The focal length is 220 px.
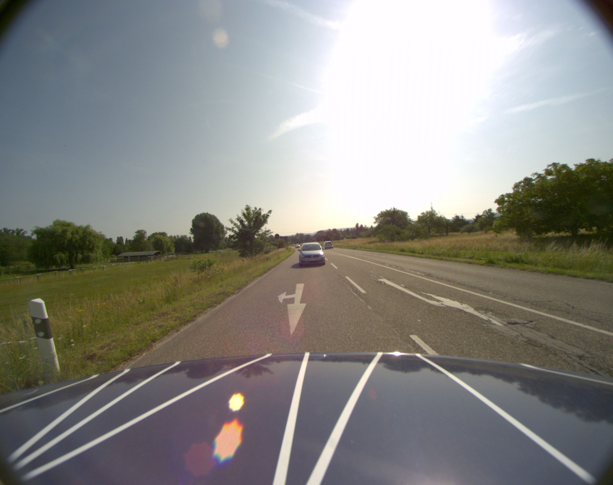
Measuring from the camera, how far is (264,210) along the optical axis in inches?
956

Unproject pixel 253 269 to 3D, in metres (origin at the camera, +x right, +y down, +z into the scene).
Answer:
(-4.15, 1.90, 16.52)

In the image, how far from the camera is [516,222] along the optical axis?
2154 cm

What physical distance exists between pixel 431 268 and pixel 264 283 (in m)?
8.60

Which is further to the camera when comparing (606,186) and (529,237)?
(529,237)

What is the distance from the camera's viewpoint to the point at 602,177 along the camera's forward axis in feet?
56.0

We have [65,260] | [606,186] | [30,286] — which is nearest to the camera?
[606,186]

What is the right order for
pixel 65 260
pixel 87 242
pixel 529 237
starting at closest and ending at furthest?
1. pixel 529 237
2. pixel 65 260
3. pixel 87 242

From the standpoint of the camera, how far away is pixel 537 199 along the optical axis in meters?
19.1

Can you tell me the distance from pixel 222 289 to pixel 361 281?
5.54 metres

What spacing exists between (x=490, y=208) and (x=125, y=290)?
7679 cm

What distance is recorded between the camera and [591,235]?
61.8ft

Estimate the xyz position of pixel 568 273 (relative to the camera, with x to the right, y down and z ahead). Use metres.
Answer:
(10.00, 1.11, 8.25)

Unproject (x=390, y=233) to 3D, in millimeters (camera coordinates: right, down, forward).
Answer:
(18580, -2529, 48208)

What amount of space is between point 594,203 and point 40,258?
325 feet

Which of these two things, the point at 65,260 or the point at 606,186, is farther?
the point at 65,260

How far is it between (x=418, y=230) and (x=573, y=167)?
1040 inches

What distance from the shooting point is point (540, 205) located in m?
20.1

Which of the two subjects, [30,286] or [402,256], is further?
[30,286]

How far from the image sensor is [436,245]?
27770 millimetres

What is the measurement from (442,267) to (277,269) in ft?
31.6

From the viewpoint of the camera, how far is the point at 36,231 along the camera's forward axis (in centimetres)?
5558

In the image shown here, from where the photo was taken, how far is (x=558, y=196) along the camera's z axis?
18502 mm
